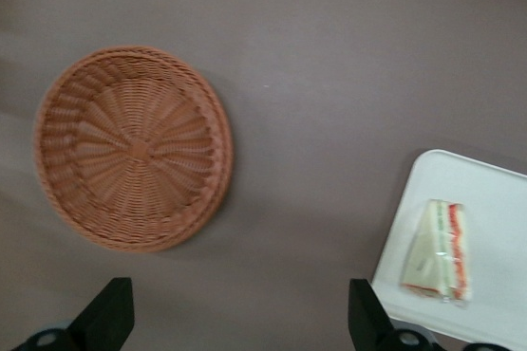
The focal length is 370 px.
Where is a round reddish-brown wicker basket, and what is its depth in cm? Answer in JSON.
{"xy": [134, 146], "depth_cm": 56.0}
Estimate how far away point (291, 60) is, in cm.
54.2
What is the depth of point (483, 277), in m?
0.55
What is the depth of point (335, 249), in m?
0.56
